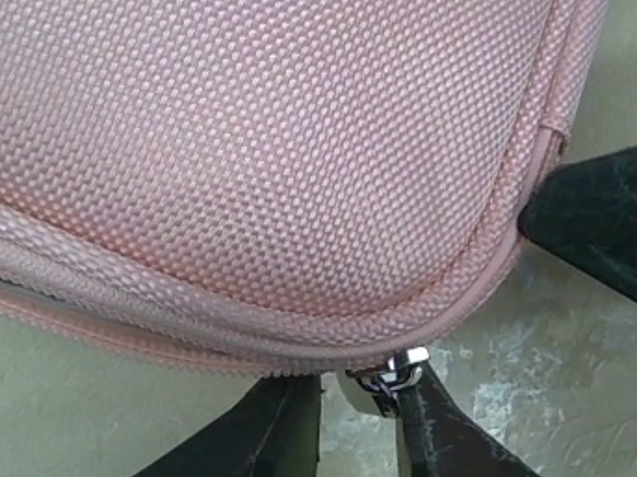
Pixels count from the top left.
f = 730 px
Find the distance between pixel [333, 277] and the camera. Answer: Roughly 10.6 centimeters
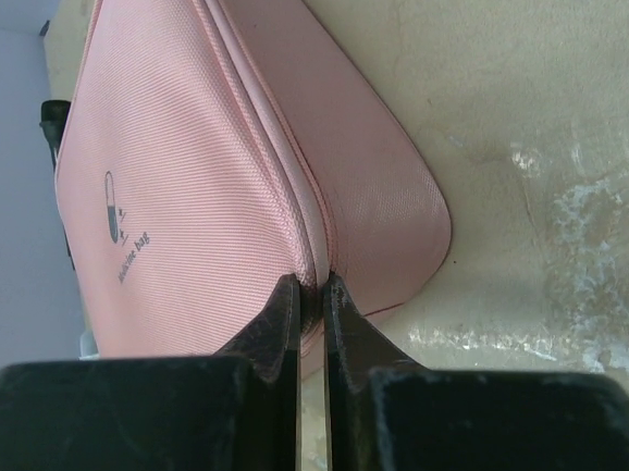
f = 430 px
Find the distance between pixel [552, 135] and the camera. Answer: Roughly 16.4 centimeters
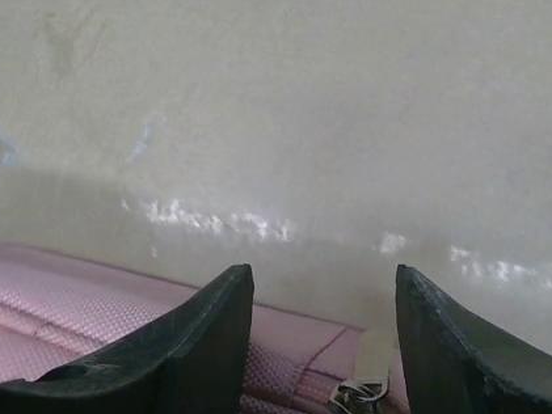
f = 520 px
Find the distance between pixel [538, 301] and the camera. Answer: Roughly 19.5 centimeters
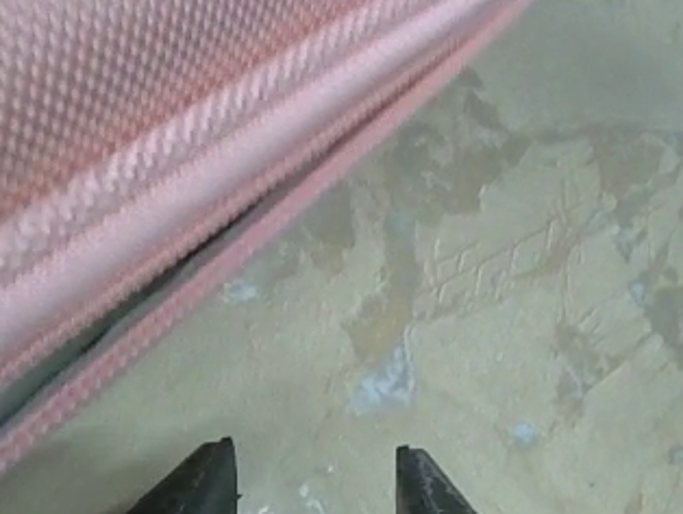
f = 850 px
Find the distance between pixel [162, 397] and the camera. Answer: Roughly 17.4 centimeters
